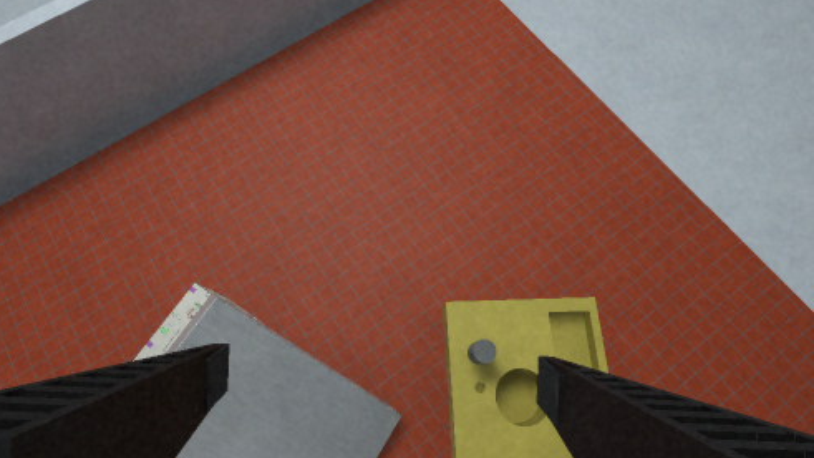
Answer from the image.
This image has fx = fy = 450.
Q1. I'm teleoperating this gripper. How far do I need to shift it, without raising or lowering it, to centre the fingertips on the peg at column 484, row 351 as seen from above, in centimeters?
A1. Approximately 7.9 cm

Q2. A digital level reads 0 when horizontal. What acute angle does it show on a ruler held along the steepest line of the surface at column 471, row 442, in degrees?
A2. Approximately 0 deg

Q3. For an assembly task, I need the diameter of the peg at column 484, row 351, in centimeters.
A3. Approximately 2.0 cm

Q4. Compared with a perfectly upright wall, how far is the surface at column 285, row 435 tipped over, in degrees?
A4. Approximately 53 deg

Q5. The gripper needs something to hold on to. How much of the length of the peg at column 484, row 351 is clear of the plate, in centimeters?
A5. Approximately 3.7 cm

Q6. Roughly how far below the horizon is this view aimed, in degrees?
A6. Approximately 72 deg

